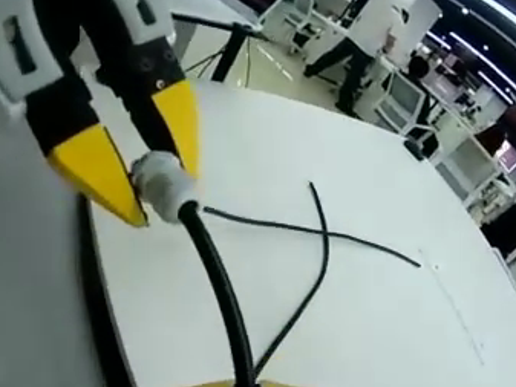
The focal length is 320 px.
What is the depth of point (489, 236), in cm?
228.6
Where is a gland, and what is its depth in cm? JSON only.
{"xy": [164, 185], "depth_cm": 11.9}
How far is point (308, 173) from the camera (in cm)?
55.8
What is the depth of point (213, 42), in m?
1.931
